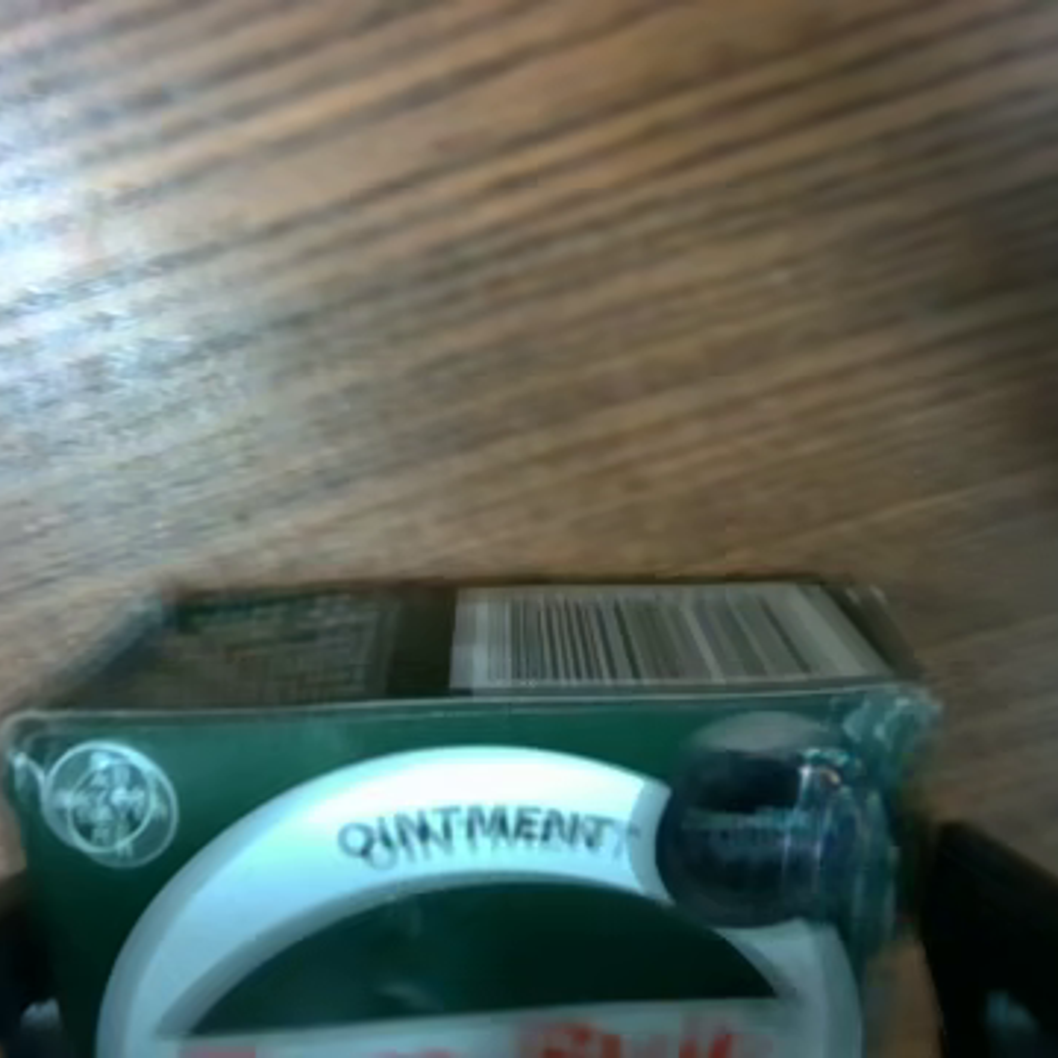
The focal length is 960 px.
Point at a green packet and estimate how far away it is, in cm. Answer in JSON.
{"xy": [451, 821], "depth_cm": 6.6}
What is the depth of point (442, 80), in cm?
7.7
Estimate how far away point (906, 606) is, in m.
0.090
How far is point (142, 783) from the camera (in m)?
0.064
